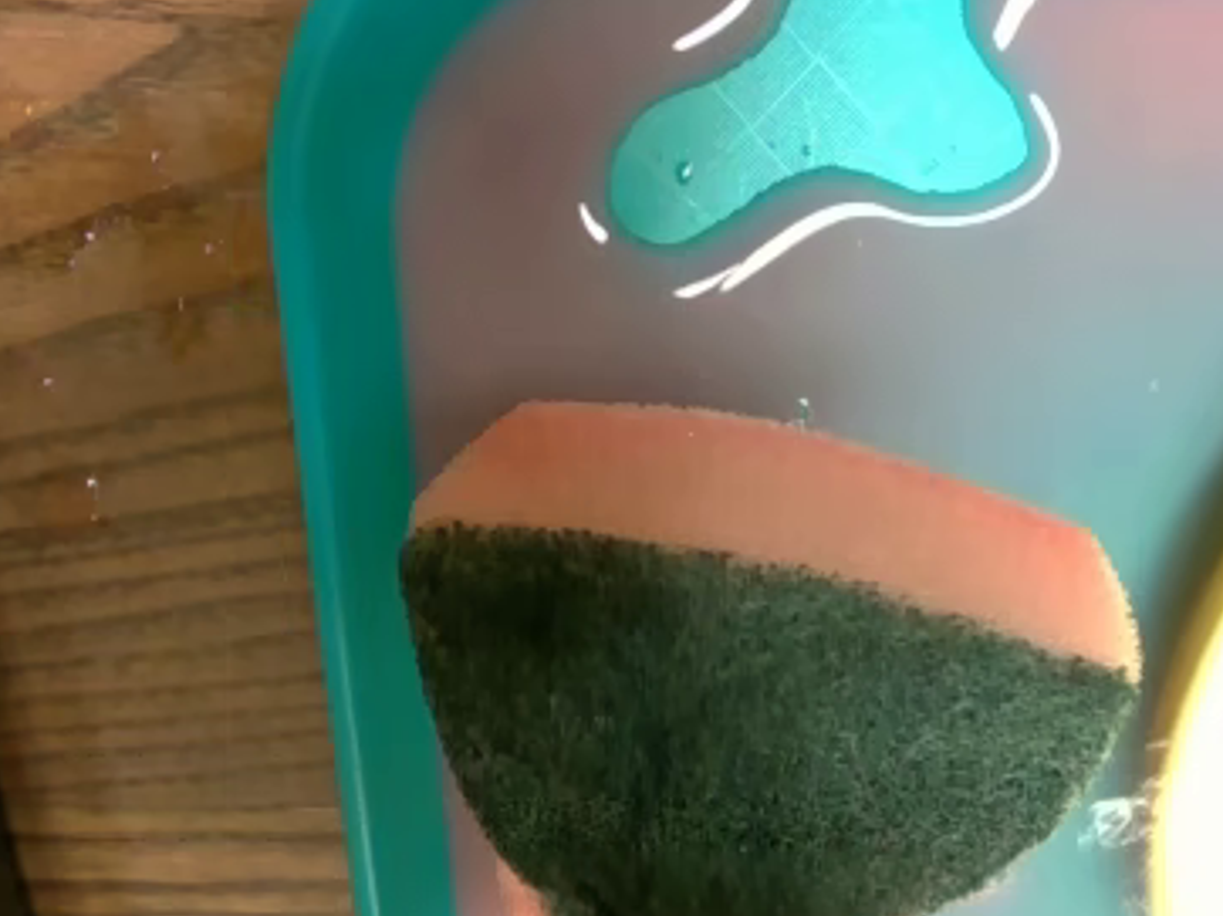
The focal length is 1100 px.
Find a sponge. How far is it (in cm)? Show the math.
Position in the image: (785, 657)
Edge pixels: (404, 579), (1059, 822)
Apparent size = √((1059 - 404)² + (822 - 579)²) = 699 px
Physical size ≈ 5.4 cm
Depth = focal length × physical size / apparent size = 1100 × 5.4 / 699 = 8.5 cm
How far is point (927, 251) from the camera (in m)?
0.161
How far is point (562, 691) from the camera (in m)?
0.081
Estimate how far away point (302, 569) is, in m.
0.171
